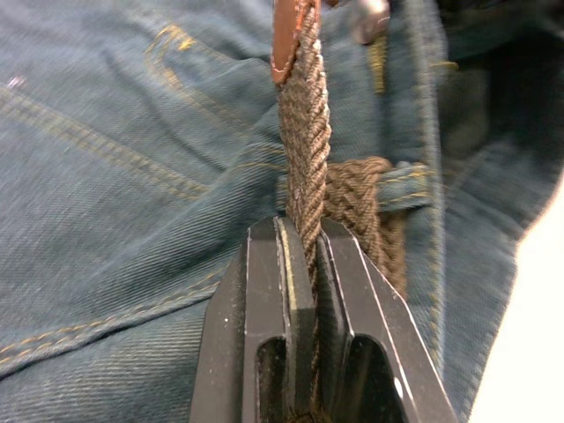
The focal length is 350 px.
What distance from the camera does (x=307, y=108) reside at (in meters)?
0.08

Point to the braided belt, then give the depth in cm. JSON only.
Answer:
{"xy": [304, 150], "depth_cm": 8.3}

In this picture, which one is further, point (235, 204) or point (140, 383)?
point (235, 204)

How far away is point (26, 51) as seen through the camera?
0.18 meters

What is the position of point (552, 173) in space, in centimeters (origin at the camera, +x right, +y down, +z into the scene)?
(12.4, -1.7, 15.5)

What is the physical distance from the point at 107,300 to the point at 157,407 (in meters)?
0.04

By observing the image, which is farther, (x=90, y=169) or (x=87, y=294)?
(x=90, y=169)

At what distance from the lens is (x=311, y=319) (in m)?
0.06

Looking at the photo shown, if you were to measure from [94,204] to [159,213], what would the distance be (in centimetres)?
2.7

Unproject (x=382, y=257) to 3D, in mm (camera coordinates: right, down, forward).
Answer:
(29, 13, 97)

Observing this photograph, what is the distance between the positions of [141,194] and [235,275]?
9.3 centimetres

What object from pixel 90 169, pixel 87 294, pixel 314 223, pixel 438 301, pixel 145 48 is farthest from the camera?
pixel 145 48

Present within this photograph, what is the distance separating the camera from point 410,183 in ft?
0.33

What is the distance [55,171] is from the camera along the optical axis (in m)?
0.15

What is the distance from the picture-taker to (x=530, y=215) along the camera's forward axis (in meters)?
0.15

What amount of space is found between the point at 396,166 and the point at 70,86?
15.9cm

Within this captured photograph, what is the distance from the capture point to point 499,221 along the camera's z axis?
148 millimetres

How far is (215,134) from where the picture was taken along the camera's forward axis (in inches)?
6.43
